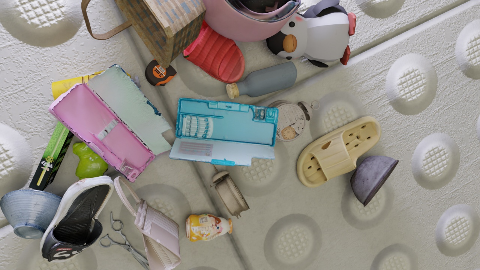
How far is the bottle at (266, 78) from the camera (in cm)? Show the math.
Opposite edges: (226, 92), (297, 72)
Physical span across the line of sight: about 17.0 cm
Apparent span = sqrt((297 - 226)^2 + (92 - 72)^2) = 74 px
Focal length: about 340 px
Depth = focal length * physical span / apparent span = 340 * 17.0 / 74 = 78.1 cm
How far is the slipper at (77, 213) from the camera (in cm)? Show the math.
Opposite edges: (102, 175), (58, 262)
Physical span across the line of sight: about 19.3 cm
Apparent span = sqrt((102 - 58)^2 + (262 - 175)^2) = 97 px
Depth = focal length * physical span / apparent span = 340 * 19.3 / 97 = 67.6 cm
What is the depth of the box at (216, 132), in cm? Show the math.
Opposite edges: (175, 128), (275, 138)
Physical span across the line of sight: about 22.4 cm
Apparent span = sqrt((275 - 175)^2 + (138 - 128)^2) = 100 px
Depth = focal length * physical span / apparent span = 340 * 22.4 / 100 = 76.2 cm
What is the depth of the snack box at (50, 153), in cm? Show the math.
Opposite edges: (66, 127), (38, 190)
Physical span across the line of sight: about 14.1 cm
Apparent span = sqrt((66 - 38)^2 + (190 - 127)^2) = 69 px
Depth = focal length * physical span / apparent span = 340 * 14.1 / 69 = 69.5 cm
